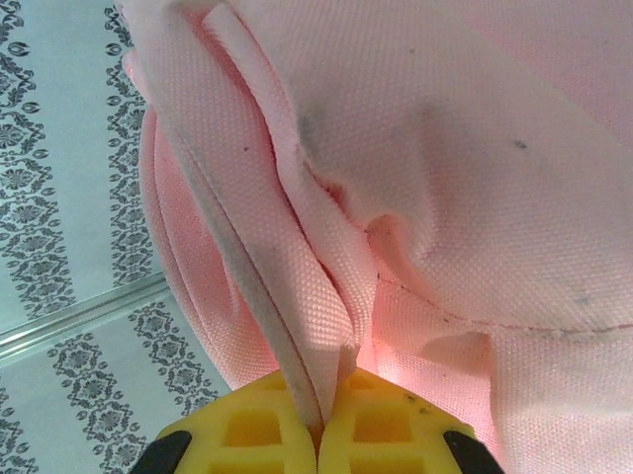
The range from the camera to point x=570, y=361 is 7 centimetres.
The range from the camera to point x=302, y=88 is 7 centimetres.
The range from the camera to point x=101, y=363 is 66 centimetres.
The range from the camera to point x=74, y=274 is 60 centimetres.
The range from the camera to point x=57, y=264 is 56 centimetres.
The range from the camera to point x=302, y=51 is 7 centimetres.
